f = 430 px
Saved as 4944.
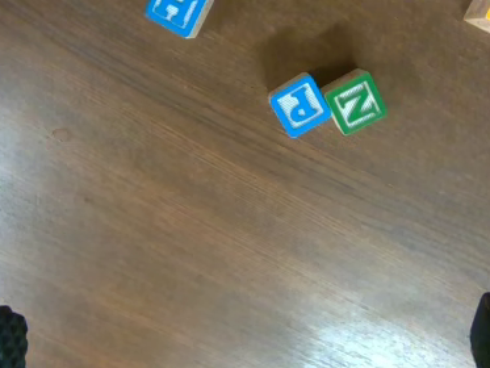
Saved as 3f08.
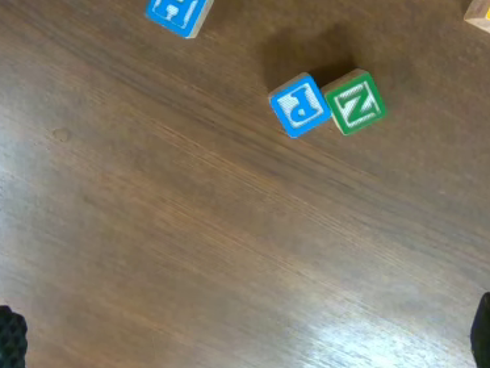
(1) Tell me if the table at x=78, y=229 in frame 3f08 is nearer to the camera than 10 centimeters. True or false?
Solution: false
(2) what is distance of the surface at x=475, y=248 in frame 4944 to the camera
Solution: 32.5 centimeters
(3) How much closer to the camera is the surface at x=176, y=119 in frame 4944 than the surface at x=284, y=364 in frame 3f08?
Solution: 6.6 centimeters
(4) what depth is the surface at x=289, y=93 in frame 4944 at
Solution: 26.6 centimeters
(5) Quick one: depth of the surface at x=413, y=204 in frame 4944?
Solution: 31.7 centimeters
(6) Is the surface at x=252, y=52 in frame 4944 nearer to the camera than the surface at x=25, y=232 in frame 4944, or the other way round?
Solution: the surface at x=252, y=52 in frame 4944
